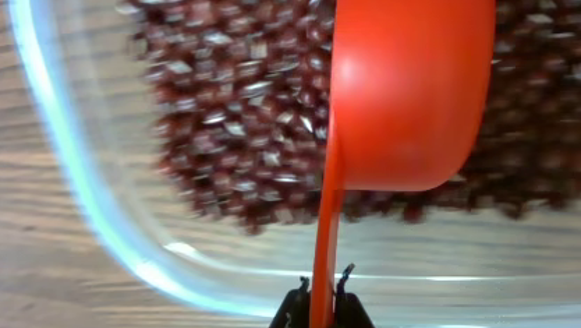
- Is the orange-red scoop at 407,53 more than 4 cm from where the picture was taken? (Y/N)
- Y
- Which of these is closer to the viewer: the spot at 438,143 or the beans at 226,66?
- The spot at 438,143
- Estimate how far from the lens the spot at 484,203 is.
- 12.9 cm
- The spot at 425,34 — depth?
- 8.7 cm
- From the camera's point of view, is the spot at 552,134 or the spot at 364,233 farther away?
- The spot at 364,233
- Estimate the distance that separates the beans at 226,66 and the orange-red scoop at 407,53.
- 5.7 cm
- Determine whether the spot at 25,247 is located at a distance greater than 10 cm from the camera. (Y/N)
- Y
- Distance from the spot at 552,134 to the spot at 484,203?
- 2.7 cm
